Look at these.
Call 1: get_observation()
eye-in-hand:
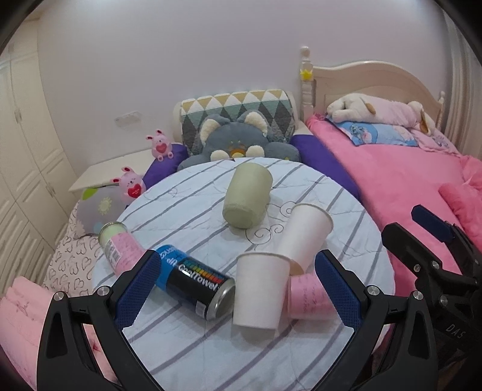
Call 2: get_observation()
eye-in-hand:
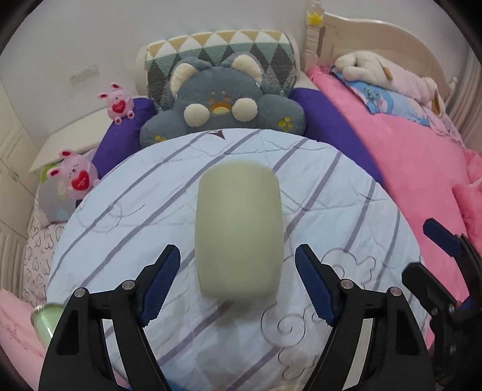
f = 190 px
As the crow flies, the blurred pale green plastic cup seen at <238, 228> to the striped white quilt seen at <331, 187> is 164 mm.
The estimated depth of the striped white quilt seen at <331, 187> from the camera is 215 mm.
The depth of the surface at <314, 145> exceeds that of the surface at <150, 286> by 187 mm.
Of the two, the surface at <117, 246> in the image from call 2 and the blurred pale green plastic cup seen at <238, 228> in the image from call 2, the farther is the surface at <117, 246> in the image from call 2.
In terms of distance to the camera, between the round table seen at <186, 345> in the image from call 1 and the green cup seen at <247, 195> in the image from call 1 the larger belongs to the green cup.
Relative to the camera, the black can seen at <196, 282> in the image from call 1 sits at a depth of 191 mm.
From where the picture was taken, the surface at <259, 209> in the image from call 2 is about 115 mm away.
